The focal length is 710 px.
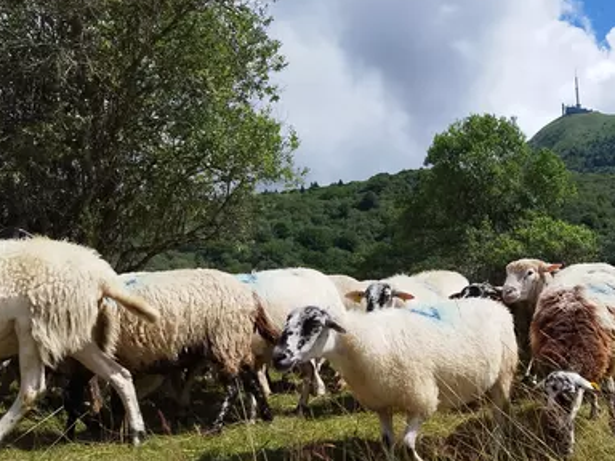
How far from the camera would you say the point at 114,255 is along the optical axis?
709 inches

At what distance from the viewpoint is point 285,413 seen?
10.0m

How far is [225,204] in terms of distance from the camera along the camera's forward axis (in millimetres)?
18403

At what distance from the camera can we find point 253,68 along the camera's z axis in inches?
784

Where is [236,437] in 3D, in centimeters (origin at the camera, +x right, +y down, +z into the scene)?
(-78, 231, 789)

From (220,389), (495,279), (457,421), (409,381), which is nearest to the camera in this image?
(409,381)

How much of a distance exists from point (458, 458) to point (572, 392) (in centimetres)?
122

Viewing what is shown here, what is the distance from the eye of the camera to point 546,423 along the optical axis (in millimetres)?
6095

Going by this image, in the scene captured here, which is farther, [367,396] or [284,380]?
[284,380]

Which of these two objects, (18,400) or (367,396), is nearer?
(367,396)

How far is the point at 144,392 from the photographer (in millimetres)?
9943

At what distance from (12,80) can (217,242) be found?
5.86 m

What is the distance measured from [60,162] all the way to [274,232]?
154 feet

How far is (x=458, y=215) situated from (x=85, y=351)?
33.8m

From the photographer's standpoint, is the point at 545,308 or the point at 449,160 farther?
the point at 449,160

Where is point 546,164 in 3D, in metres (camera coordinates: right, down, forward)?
(14.16, -3.96, 40.70)

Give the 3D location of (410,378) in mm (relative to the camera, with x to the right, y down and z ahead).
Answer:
(958, 1376, 6417)

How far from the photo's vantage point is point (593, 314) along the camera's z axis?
287 inches

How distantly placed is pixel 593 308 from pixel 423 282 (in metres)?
5.25

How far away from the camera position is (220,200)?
727 inches

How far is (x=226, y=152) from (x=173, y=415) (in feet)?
27.5

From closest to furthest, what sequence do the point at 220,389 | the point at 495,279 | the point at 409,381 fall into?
the point at 409,381 < the point at 220,389 < the point at 495,279

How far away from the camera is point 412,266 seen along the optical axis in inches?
1569
